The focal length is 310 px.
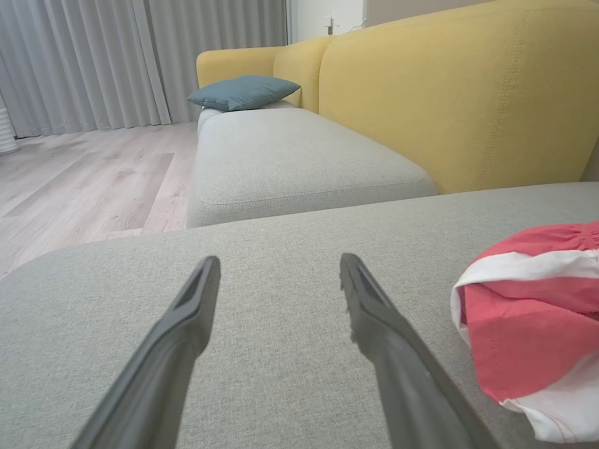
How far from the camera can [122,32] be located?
292.8 cm

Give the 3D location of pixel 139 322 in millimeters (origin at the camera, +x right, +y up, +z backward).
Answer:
(-143, -87, -259)

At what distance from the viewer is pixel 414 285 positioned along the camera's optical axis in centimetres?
29.0

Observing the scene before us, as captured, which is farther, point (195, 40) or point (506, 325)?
point (195, 40)

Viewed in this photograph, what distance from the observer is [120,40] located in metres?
2.948

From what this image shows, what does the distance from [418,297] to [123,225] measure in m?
1.271

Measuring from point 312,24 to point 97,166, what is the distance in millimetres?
1945

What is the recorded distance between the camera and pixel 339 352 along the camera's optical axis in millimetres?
229

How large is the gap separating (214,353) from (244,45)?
12.182 ft

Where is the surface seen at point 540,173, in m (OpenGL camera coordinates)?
(0.513, 0.108, -0.673)

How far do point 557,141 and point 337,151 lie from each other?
1.481 feet

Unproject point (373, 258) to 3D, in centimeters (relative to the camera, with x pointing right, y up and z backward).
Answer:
(7.9, -3.7, -33.2)

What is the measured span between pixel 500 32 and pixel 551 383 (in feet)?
2.147

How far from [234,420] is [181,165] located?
6.567 ft

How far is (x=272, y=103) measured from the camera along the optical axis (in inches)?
71.00

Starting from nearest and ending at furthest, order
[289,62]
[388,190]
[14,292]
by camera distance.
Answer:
[14,292] < [388,190] < [289,62]

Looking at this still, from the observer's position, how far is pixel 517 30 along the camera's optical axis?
0.567 metres

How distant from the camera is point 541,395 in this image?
0.167 m

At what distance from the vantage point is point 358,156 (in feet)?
2.468

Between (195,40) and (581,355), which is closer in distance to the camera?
(581,355)

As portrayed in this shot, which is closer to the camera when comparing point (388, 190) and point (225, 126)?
point (388, 190)

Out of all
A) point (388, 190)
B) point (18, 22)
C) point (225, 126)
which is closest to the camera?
point (388, 190)

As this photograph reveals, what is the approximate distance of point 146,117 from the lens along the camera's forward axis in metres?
3.318
